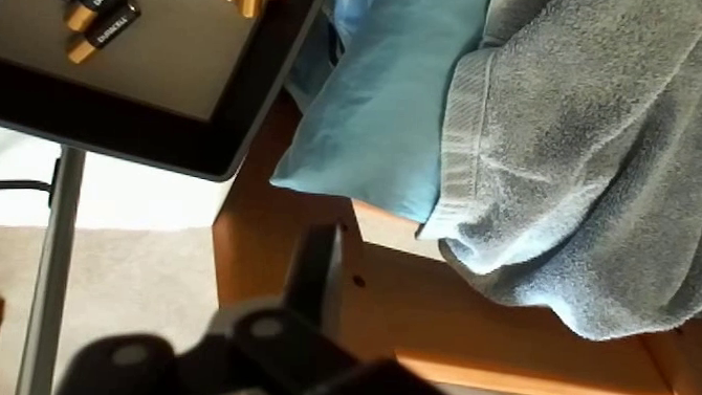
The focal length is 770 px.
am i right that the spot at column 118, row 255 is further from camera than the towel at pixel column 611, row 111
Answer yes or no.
Yes
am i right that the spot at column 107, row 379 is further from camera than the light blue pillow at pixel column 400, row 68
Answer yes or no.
No
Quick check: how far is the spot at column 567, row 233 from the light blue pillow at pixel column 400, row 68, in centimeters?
Straight line: 23.6 cm.
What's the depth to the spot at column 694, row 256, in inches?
Approximately 24.4 in.
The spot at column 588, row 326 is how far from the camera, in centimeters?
I'd estimate 63.8 cm.
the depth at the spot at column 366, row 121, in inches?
It's 19.4 in away.
